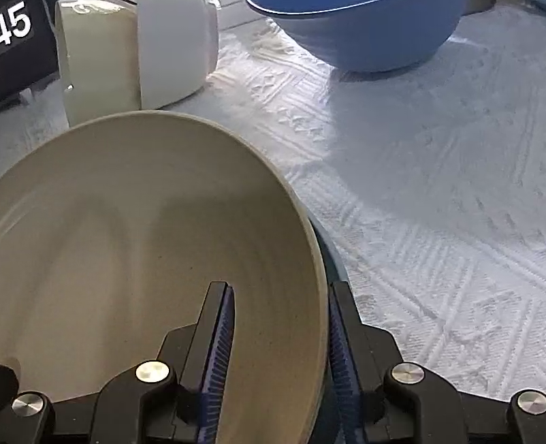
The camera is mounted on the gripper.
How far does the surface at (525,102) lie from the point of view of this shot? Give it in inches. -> 8.3 inches
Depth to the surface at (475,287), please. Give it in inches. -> 6.0 inches
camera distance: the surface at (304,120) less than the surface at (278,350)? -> No
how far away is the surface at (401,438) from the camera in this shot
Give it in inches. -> 2.7 inches
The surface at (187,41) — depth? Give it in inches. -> 10.4 inches
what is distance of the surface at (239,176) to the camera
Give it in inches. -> 6.3 inches
